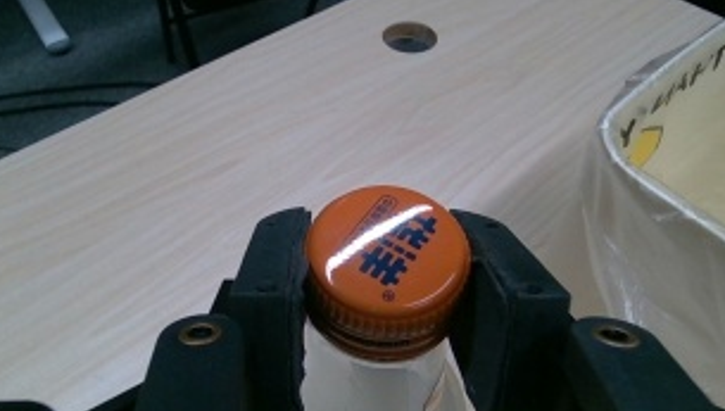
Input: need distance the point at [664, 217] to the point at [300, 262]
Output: The Euclidean distance from the point at [664, 217] to the point at [300, 262] measures 140 millimetres.
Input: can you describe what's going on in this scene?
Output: a black two-fingered gripper is holding a bottle by its shiny orange cap, which has dark blue markings on it. behind it is a light wood-grain table with a round hole in it, and a pale container lined with clear plastic is off to the right. dark floor and some cables show in the upper left.
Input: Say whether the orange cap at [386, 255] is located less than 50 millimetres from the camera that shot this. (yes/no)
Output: no
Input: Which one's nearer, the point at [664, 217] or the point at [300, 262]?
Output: In the comparison between the point at [664, 217] and the point at [300, 262], the closer to the camera is the point at [300, 262].
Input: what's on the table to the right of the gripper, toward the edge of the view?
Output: a pale bin-like container with a clear plastic liner is over on the right.
